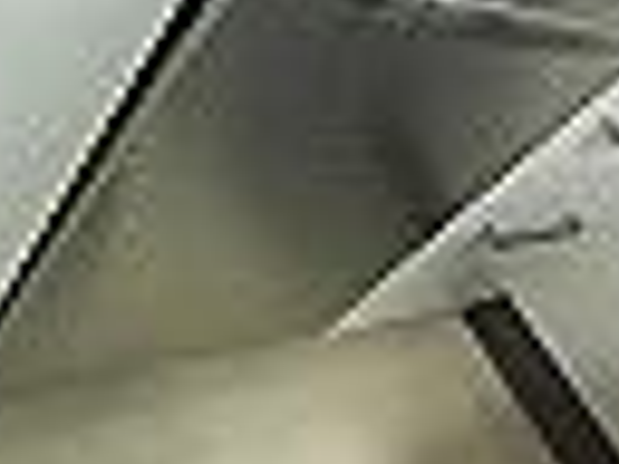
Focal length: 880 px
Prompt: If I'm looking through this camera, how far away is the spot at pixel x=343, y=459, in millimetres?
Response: 1420 millimetres

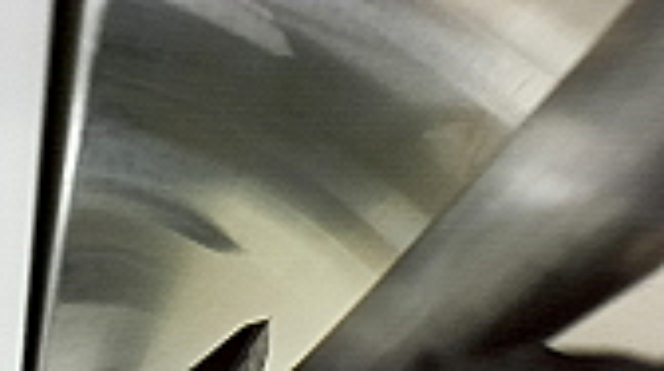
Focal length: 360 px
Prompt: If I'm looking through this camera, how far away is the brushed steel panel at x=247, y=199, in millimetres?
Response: 170 millimetres

